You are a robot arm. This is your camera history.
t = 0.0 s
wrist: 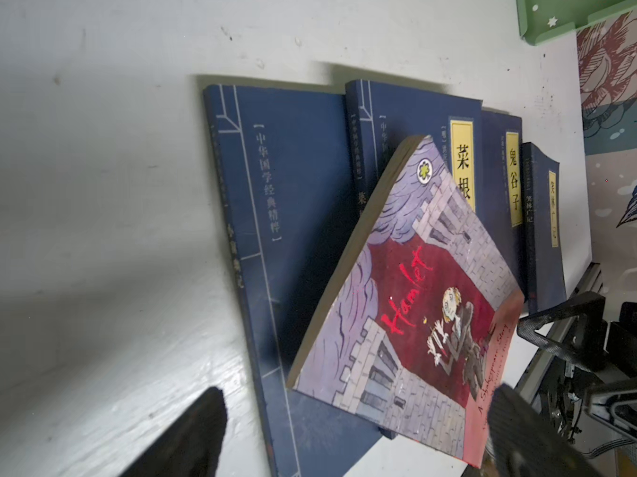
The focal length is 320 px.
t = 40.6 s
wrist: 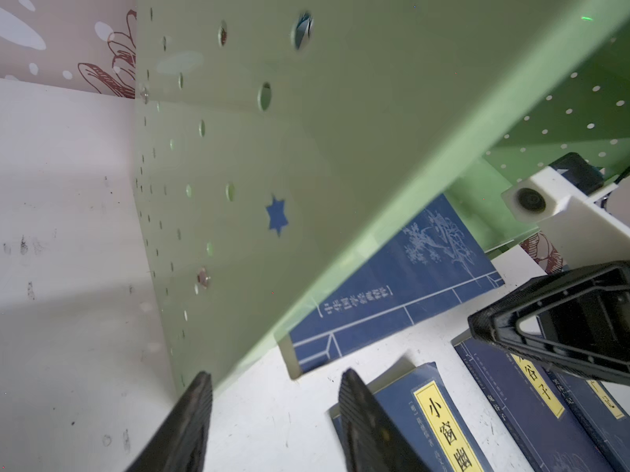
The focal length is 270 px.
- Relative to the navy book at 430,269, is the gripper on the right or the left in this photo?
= left
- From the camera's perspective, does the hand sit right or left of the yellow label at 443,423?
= left
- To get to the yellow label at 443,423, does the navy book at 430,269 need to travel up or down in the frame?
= down
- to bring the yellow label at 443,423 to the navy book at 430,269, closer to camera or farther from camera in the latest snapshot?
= closer
